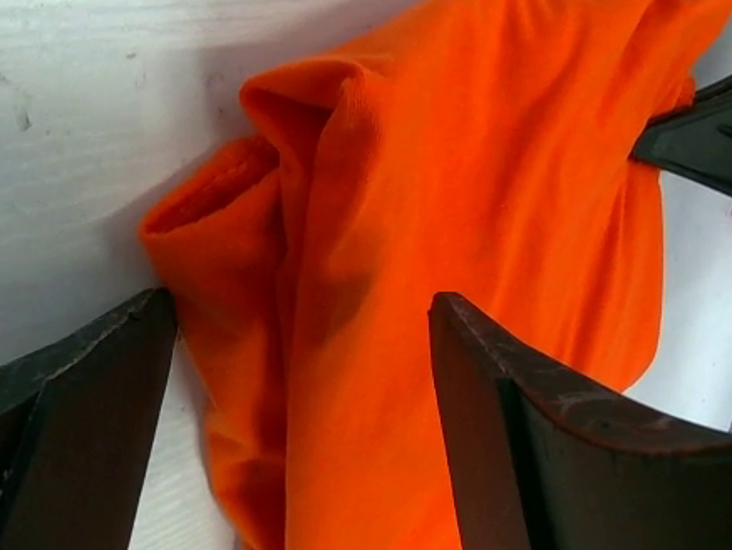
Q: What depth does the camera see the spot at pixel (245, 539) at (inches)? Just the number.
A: 7.8
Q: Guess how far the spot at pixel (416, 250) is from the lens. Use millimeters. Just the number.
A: 178
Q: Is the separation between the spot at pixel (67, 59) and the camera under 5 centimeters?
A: no
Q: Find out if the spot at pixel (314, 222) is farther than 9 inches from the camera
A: no
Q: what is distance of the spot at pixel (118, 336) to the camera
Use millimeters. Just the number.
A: 113
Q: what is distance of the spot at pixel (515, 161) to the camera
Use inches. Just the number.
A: 7.9
